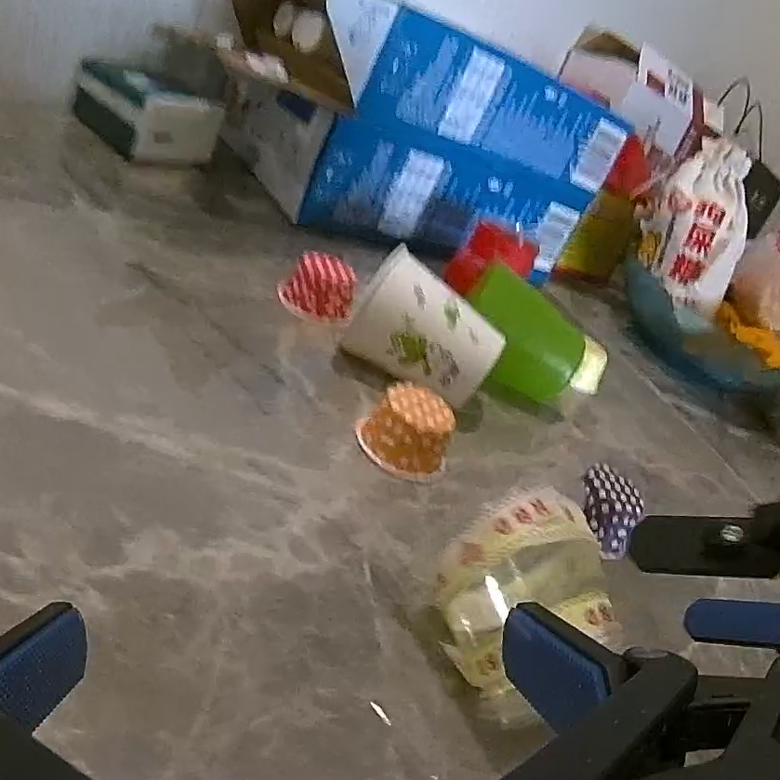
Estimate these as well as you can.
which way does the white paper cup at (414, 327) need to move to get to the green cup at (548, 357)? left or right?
right
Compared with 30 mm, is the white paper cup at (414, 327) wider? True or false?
true
